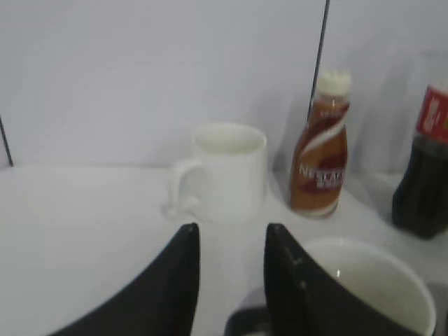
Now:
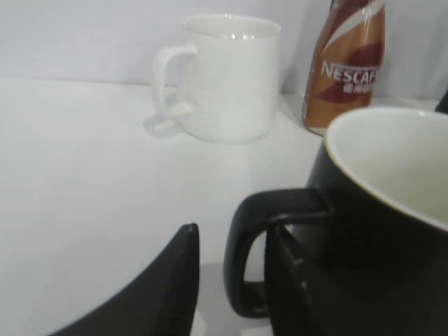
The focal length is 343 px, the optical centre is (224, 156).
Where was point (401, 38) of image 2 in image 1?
[369, 128]
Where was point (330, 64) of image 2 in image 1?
[305, 167]
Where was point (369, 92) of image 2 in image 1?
[338, 186]
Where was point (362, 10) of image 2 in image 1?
[327, 132]
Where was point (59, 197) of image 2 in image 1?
[102, 283]
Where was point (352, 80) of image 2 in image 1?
[323, 180]
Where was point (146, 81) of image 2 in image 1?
[162, 162]
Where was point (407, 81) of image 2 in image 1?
[378, 160]
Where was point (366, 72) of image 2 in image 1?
[333, 174]
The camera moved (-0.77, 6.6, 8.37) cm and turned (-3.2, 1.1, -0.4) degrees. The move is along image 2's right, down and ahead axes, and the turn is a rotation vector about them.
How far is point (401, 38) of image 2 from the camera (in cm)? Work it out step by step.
In image 1: (369, 128)
Lens distortion: small
With the camera's turn undone = (369, 128) rotated by (3.2, -1.1, 0.4) degrees = (362, 110)
Disparity in y = 110 - 38 = 72 px
Pixels from centre = 110 - 156 = -46 px
Depth = (focal length * move down - pixels from centre * move ahead) / disparity = (343 * 6.6 - (-46) * 8.37) / 72 = (2263.8 - (-385.02)) / 72 = 2648.82 / 72 = 36.8 cm
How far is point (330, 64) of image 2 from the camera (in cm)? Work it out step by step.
In image 1: (305, 167)
Lens distortion: small
With the camera's turn undone = (305, 167) rotated by (3.2, -1.1, 0.4) degrees = (298, 148)
Disparity in y = 148 - 64 = 84 px
Pixels from centre = 148 - 156 = -8 px
Depth = (focal length * move down - pixels from centre * move ahead) / disparity = (343 * 6.6 - (-8) * 8.37) / 84 = (2263.8 - (-66.96)) / 84 = 2330.76 / 84 = 27.7 cm
